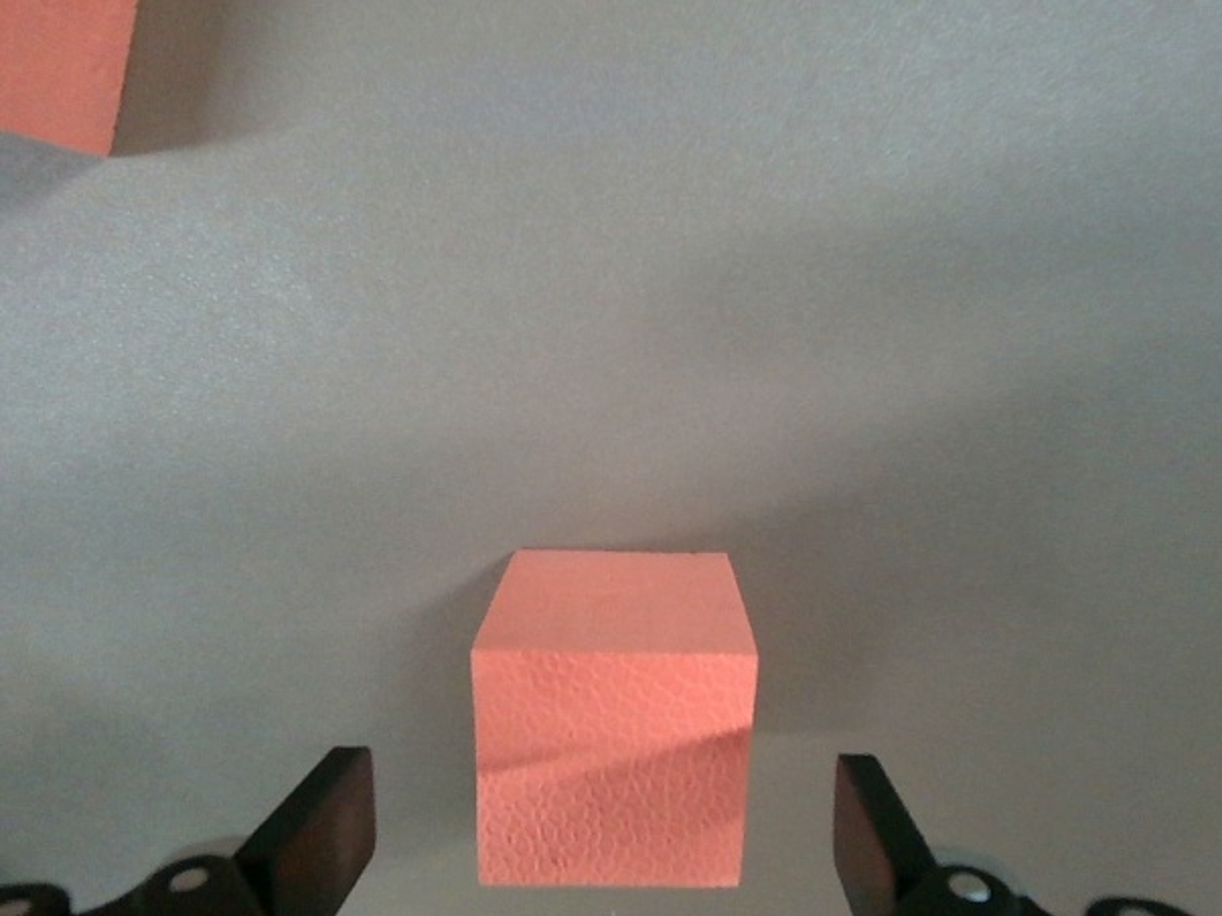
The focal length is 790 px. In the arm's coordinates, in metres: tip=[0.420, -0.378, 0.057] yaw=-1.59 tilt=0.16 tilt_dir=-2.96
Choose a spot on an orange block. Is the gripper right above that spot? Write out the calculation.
Orange block: at (615, 659)
Going straight down, the gripper lands at: (606, 779)
Gap right in the image ≈ 0.002 m
Gap up in the image ≈ 0.028 m
Image right, in the arm's axes = (cos(yaw), sin(yaw)) = (cos(-1.59), sin(-1.59)) = (-0.019, -1.000)
Image up, in the arm's axes = (-sin(yaw), cos(yaw)) = (1.000, -0.019)
Move = gap right × image right + gap up × image up = 0.002 × (-0.019, -1.000) + 0.028 × (1.000, -0.019) = (0.028, -0.003) m
Goal = tip + move = (0.420, -0.378) + (0.028, -0.003) = (0.448, -0.381) m
Distance to move = √(0.028² + (-0.003)²) = 0.028 m
Lined up (within 0.02 m)? 0.028 ≥ 0.02, so no
